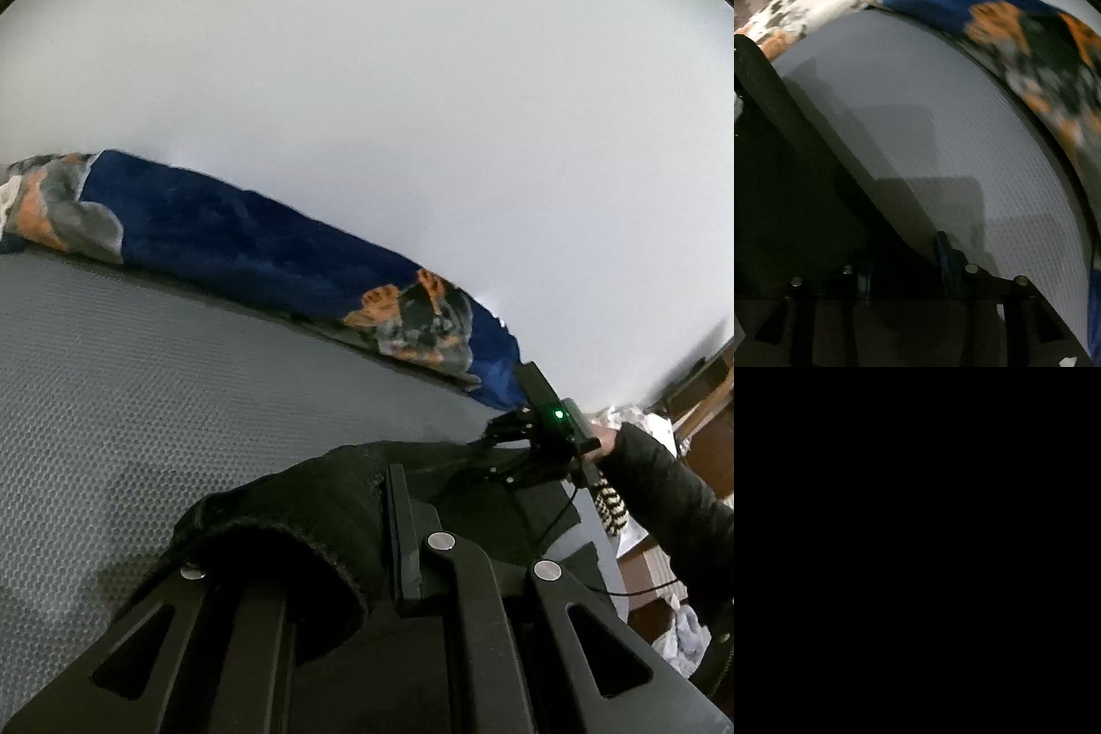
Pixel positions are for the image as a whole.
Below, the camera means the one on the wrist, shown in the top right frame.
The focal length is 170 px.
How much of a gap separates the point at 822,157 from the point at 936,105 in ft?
0.398

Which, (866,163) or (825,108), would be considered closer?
(866,163)

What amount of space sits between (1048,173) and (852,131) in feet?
0.628

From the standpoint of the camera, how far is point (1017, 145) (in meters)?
0.139

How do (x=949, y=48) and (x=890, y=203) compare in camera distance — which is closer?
(x=890, y=203)

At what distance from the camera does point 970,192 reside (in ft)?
0.433

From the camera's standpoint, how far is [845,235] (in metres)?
0.129

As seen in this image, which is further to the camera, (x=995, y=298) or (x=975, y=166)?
(x=975, y=166)

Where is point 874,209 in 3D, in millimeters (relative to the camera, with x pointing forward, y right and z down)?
(134, -34, 21)

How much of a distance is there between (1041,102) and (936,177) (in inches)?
4.91

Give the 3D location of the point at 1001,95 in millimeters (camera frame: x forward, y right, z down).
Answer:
(155, 91, -96)

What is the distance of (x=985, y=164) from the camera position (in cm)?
13.7

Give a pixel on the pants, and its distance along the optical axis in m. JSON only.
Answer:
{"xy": [791, 180], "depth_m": 0.144}

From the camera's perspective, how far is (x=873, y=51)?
19.4cm

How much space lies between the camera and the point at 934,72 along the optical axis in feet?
0.555

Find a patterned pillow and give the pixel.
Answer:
(791,17)

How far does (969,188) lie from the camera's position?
0.133m

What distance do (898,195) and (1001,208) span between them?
0.275 feet

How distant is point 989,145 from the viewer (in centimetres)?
14.1
